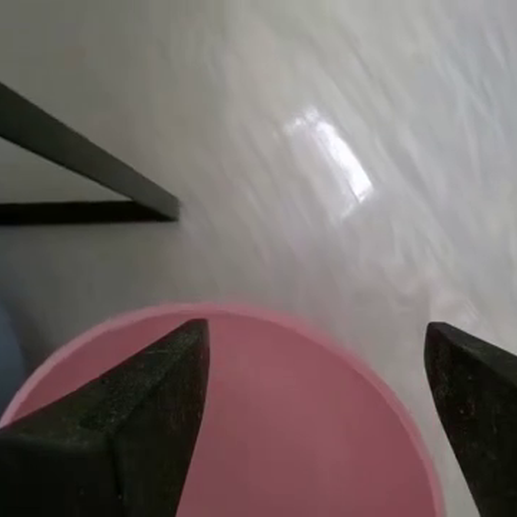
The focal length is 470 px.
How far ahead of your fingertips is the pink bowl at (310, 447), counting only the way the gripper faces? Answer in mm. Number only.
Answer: 68
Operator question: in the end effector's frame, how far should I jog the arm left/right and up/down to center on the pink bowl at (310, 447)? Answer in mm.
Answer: 5 right, then 94 down
